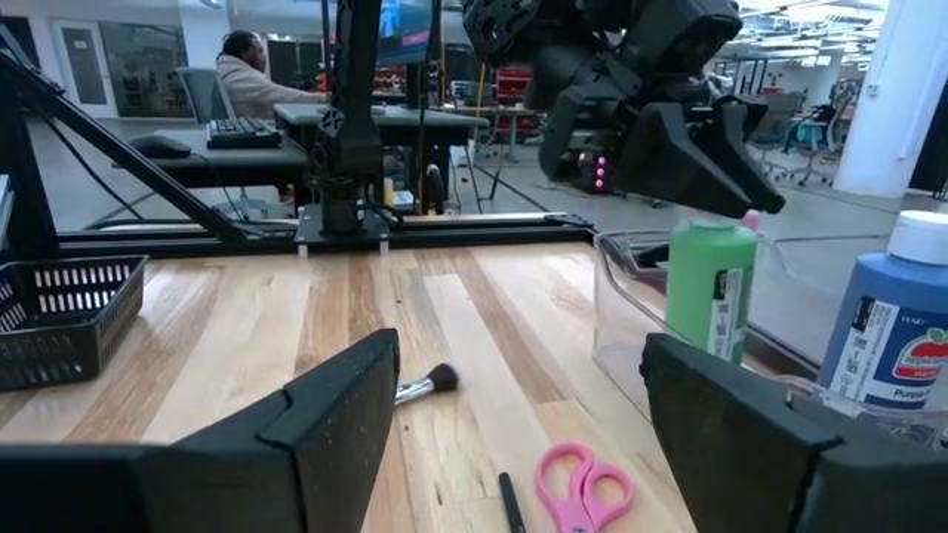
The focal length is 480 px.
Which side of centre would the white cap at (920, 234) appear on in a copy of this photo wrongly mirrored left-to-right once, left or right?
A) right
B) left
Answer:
B
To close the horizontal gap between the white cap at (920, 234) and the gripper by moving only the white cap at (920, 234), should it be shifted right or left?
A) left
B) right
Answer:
A
